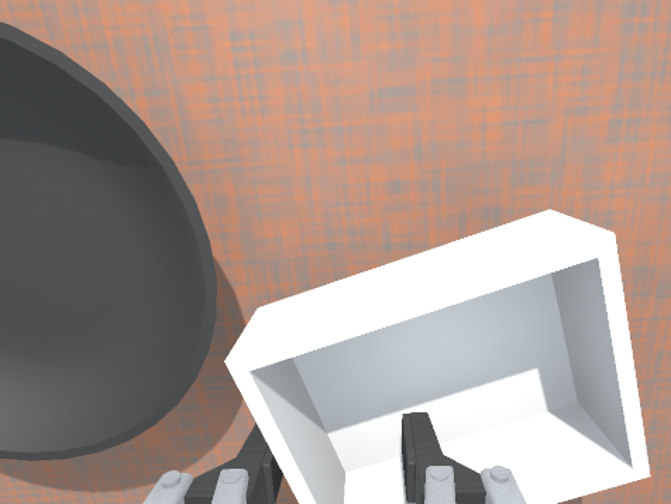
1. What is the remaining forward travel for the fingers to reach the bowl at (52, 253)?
approx. 0.7cm
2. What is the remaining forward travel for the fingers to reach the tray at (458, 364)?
approx. 1.1cm
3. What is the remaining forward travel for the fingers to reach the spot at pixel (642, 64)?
approx. 1.5cm
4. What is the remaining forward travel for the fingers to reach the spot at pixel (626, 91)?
approx. 1.5cm
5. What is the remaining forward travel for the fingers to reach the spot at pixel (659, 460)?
approx. 1.6cm
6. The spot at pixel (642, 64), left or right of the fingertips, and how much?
right by 8.3cm
